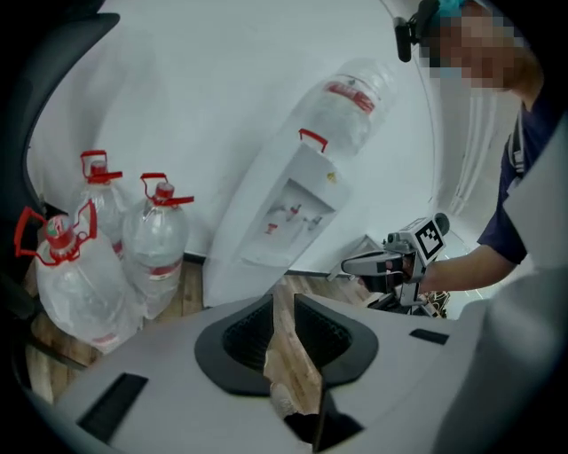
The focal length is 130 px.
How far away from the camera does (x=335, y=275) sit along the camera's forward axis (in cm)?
139.7

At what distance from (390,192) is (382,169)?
291 millimetres

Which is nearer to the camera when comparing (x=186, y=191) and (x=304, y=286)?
(x=186, y=191)

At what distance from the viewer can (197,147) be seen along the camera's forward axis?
39.9cm

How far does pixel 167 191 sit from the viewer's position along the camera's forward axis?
1.113 ft

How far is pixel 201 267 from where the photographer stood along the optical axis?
68.3cm

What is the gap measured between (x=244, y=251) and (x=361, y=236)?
1.138 meters

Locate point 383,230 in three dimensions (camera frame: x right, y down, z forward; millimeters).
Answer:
(1096, 34, 1259)

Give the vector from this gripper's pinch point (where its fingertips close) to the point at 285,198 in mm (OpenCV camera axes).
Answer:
(-2, -138, 266)

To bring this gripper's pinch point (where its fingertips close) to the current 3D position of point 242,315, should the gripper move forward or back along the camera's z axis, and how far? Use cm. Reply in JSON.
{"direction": "back", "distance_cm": 3.6}

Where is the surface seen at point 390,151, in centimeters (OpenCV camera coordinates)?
(72.0, -51.9, 68.7)

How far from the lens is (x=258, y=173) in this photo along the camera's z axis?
41.7 centimetres

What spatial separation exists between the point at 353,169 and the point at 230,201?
701 mm

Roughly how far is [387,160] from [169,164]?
3.985 feet

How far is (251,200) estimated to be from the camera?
40.8 cm

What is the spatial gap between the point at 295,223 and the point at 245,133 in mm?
393

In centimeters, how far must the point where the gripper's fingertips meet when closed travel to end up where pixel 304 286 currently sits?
114.1

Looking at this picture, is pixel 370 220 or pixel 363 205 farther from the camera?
pixel 370 220

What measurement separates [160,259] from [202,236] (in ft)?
0.834

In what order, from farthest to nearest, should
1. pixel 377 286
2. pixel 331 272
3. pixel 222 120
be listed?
pixel 331 272 → pixel 222 120 → pixel 377 286

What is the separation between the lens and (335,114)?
0.318 m

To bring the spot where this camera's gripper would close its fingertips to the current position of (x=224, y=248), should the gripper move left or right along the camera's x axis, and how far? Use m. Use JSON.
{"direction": "left", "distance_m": 0.233}

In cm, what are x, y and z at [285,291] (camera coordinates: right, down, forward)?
(1.7, 48.9, 97.1)

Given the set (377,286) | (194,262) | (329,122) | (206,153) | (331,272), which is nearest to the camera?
(377,286)

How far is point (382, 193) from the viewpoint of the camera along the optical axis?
35.65 inches

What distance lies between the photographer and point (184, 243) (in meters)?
0.461
